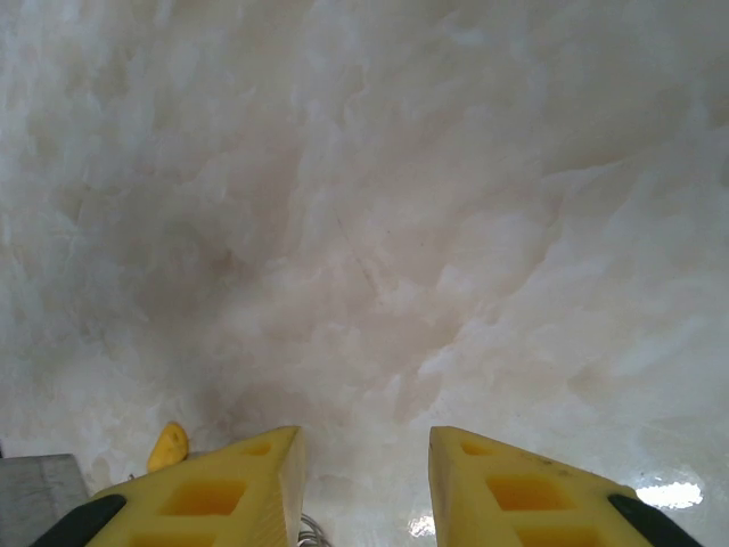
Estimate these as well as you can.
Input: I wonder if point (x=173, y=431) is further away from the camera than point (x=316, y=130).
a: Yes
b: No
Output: a
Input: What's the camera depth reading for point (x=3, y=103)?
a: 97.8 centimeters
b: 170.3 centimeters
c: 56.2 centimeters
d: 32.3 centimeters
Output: d
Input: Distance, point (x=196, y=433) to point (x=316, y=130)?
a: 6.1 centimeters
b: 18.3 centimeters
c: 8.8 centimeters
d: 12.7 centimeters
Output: b
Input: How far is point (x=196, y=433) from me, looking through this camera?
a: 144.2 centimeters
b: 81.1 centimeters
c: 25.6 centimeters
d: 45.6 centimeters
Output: c
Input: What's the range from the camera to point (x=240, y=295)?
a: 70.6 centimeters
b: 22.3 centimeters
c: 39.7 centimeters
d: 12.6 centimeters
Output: b
